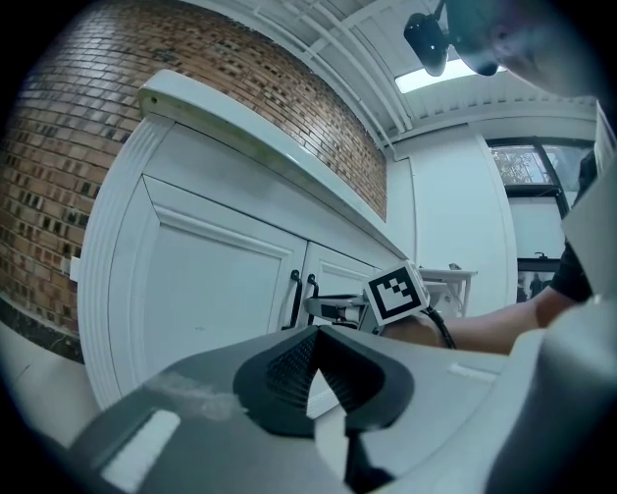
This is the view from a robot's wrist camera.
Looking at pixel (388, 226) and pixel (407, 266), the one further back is pixel (388, 226).
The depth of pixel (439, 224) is forty-five inches.
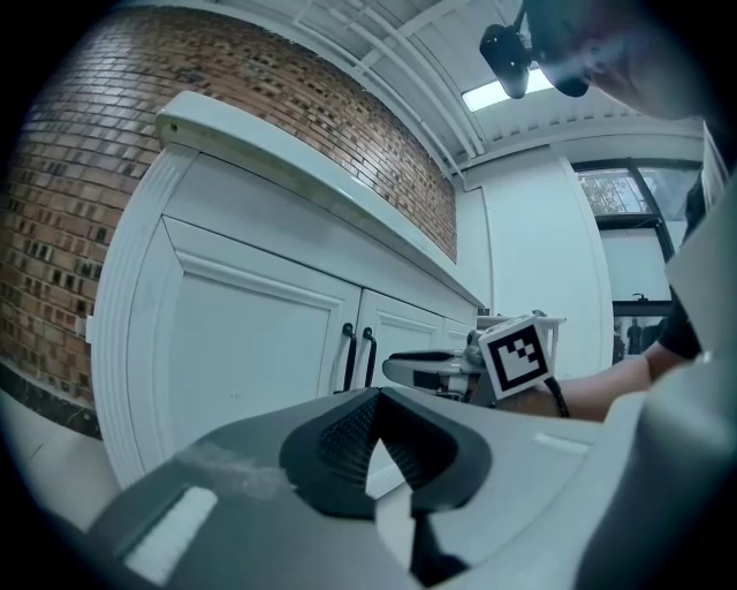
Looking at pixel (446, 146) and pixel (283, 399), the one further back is pixel (446, 146).
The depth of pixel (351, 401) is three inches.
